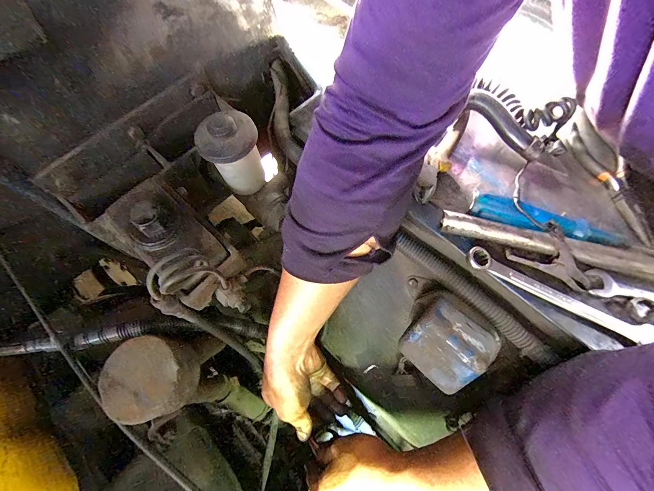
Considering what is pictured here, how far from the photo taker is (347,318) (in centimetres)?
40.3

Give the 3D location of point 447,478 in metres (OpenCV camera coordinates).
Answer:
(0.096, 0.186, 0.241)

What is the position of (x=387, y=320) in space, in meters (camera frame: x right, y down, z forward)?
(0.074, 0.092, 0.371)

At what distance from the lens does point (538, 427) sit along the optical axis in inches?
8.59

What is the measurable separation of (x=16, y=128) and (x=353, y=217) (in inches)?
12.07

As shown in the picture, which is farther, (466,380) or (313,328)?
(313,328)

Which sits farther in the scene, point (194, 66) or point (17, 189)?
point (194, 66)

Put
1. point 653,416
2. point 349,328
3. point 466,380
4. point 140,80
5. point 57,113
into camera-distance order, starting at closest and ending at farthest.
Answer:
point 653,416 < point 466,380 < point 57,113 < point 140,80 < point 349,328

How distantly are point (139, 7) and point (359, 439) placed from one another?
47.1 centimetres

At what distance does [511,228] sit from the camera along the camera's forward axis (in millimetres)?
272

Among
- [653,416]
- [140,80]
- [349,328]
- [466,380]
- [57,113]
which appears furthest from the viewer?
[349,328]

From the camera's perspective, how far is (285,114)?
1.259ft

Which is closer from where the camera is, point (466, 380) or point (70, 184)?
point (466, 380)

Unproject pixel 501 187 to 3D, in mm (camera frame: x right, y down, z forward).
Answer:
(183, -61, 315)

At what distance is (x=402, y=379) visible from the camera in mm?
360

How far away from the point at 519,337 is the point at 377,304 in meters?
0.151

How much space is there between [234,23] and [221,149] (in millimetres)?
187

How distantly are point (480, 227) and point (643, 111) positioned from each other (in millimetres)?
139

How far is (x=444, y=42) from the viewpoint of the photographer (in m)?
0.180

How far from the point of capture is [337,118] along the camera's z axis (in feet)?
0.769

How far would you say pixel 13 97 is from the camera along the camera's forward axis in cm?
24.7

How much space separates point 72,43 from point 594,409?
49.7 cm

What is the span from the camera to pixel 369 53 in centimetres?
20.2
